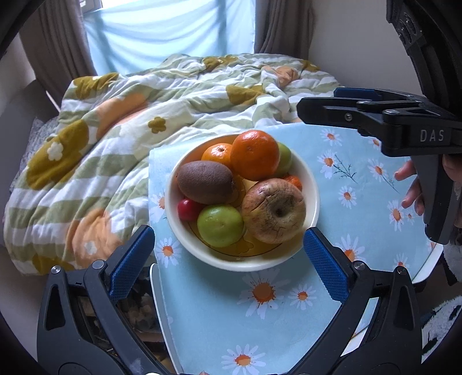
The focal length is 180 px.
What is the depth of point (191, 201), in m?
0.210
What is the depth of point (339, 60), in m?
0.873
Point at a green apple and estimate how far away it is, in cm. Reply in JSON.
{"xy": [221, 226], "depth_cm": 17.5}
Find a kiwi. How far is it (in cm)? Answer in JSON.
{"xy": [206, 182], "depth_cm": 18.4}
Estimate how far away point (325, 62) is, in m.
1.004
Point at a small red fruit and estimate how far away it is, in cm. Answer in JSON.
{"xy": [188, 209], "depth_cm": 20.5}
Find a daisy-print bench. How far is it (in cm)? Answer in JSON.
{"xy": [361, 185], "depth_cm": 25.7}
